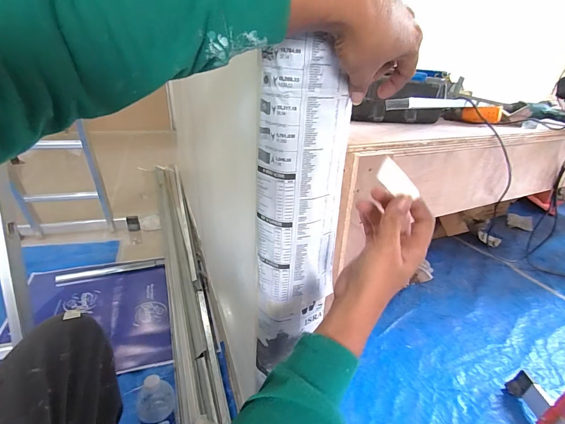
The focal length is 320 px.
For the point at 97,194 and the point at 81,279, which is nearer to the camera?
the point at 81,279

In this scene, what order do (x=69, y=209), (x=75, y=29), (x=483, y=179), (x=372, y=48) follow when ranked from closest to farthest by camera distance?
(x=75, y=29)
(x=372, y=48)
(x=483, y=179)
(x=69, y=209)

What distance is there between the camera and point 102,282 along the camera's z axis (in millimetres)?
1363

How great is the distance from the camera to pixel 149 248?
1.740 m

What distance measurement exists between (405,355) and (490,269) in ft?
2.649

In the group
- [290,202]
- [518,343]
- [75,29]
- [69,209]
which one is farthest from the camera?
[69,209]

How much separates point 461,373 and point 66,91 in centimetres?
122.8

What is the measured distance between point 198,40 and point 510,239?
206.9 centimetres

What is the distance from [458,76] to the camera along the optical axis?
1165mm

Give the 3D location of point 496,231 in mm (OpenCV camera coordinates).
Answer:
(1257, 118, 1835)

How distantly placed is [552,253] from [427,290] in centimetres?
86.5

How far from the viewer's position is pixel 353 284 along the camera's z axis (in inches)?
13.01

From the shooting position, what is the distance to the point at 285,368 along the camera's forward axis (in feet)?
1.006

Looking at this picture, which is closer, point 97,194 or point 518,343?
point 518,343

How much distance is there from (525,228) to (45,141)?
2.579 m

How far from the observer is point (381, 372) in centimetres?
100.4

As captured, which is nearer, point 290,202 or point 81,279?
point 290,202

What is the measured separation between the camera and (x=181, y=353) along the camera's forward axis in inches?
39.81

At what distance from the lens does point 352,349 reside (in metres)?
0.309

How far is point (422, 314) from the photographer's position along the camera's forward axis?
126.0cm

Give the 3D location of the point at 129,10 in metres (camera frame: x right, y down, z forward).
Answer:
(-0.098, -0.129, 0.213)

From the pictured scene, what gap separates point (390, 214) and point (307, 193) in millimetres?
102

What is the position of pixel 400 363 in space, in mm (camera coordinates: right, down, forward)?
(391, 504, 1032)
